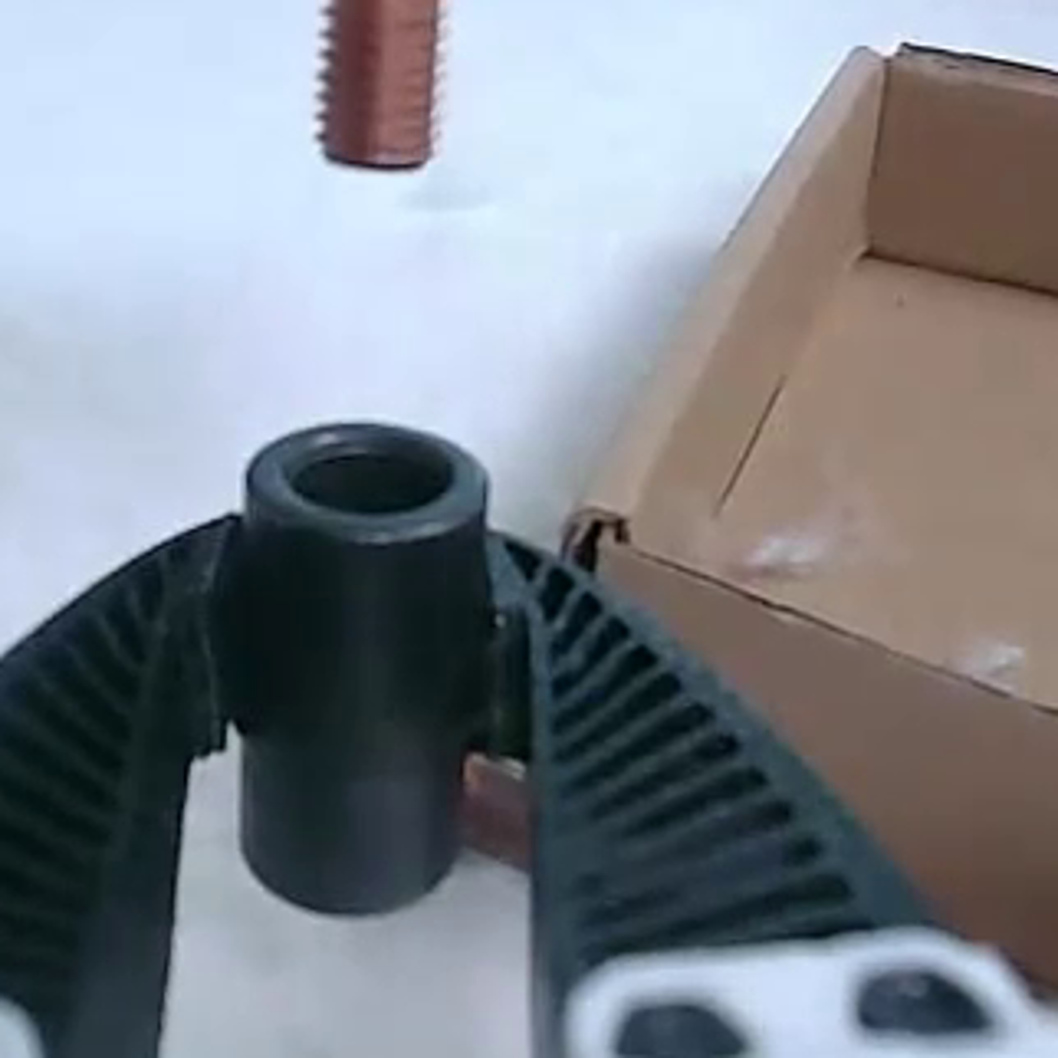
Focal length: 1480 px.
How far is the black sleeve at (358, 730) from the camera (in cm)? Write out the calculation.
Real size ≈ 4.0 cm
Endpoints: (345, 426), (366, 915)
Size in the image = √((366 − 345)² + (915 − 426)²) = 489 px
Depth = focal length × real size / size in the image = 1480 × 4.0 / 489 = 12.1 cm
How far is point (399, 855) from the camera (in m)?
0.120
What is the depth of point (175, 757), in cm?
10.5
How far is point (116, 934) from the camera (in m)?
0.087
